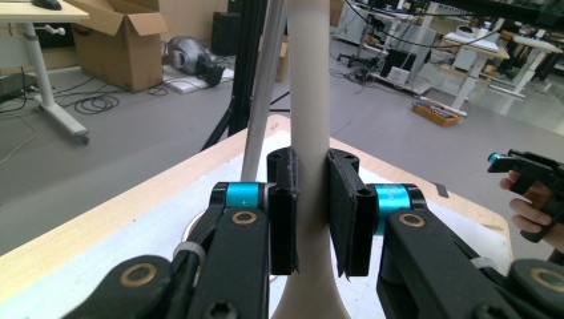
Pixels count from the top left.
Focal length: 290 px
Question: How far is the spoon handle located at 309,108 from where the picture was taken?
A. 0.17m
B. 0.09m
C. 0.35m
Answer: B

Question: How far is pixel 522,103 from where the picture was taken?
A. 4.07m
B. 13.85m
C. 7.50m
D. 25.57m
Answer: A

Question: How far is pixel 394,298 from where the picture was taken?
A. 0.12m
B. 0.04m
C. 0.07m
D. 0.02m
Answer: C

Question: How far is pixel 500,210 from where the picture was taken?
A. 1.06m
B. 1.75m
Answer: B

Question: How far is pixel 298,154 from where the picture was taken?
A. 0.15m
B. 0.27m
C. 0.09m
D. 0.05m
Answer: C

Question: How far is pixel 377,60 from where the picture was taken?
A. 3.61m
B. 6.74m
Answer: A

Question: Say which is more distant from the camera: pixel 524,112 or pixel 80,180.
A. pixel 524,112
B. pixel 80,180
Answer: A

